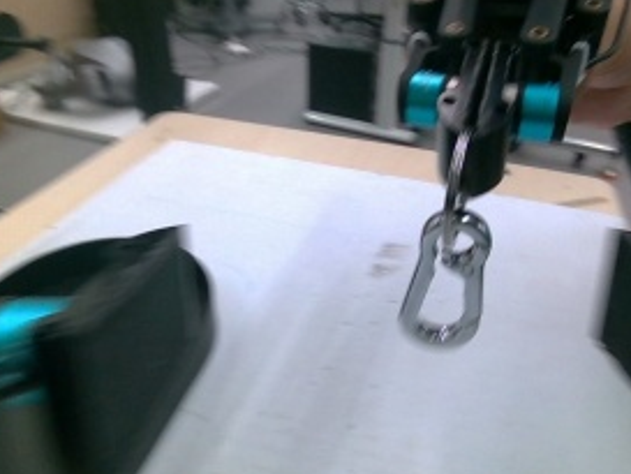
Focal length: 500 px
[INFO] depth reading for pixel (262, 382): 320 mm
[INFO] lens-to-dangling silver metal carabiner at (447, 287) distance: 392 mm
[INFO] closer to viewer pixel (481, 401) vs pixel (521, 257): pixel (481, 401)
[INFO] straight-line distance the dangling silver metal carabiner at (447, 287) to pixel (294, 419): 164 mm
